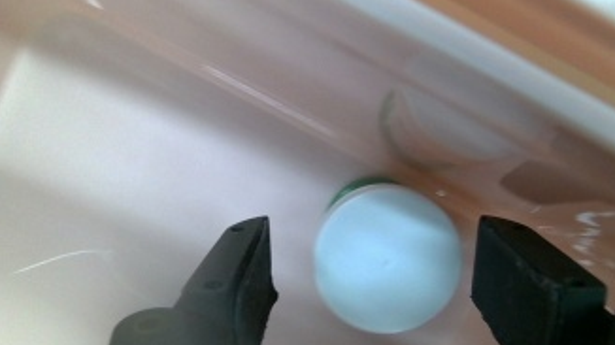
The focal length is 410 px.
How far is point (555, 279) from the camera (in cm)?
7.1
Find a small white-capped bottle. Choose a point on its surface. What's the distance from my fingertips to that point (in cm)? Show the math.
Where the fingertips would meet: at (369, 246), depth ≈ 11.2 cm
Small white-capped bottle: at (387, 257), depth ≈ 10.6 cm
Ahead = object depth - fingertip depth = 10.6 - 11.2 = -0.6 cm
Right of the fingertips ≈ 0.4 cm
Down from the fingertips ≈ 0.3 cm
Straight-line distance = √(ahead² + right² + down²) = √((-0.6)² + 0.4² + 0.3²) = 0.8 cm
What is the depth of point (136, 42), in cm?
15.7
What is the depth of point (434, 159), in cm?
16.0
